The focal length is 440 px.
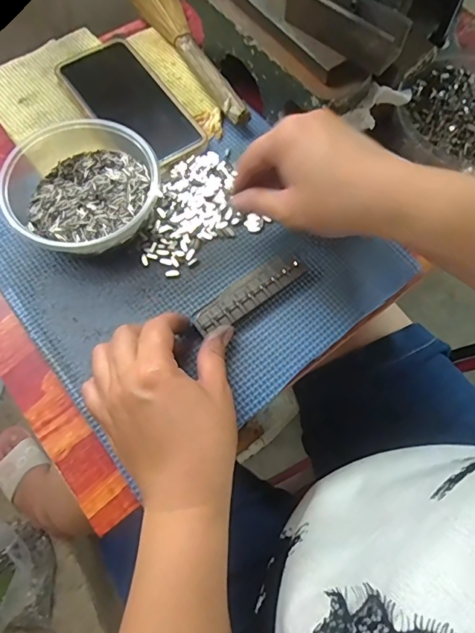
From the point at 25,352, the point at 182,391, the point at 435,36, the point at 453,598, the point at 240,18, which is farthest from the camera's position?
the point at 435,36

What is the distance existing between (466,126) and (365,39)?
0.124m

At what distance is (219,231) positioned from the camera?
1.186ft

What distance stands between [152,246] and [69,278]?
70 millimetres

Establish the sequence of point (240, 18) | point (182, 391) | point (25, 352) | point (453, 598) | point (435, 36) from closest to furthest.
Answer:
point (453, 598) → point (182, 391) → point (25, 352) → point (240, 18) → point (435, 36)

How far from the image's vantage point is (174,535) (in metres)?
0.239

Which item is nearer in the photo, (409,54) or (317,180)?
(317,180)

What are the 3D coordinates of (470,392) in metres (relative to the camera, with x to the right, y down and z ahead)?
(0.253, 0.083, 0.476)

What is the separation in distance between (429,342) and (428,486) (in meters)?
0.248

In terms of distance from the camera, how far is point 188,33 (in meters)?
0.435

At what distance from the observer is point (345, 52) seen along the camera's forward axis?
1.091 feet

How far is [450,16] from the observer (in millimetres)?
424

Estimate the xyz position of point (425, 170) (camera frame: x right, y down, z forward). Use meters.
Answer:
(0.110, -0.085, 0.257)

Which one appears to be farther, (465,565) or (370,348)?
(370,348)

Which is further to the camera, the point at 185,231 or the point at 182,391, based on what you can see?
the point at 185,231

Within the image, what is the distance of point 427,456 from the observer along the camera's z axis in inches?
15.03

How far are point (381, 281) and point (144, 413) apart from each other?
22.4 cm

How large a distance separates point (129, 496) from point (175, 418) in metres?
0.088

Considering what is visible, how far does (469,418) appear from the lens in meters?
0.437

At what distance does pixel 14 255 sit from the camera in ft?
1.143

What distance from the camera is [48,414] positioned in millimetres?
312

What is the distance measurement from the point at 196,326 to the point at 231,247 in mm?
78

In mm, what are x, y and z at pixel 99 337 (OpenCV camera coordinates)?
(-103, 16, 327)
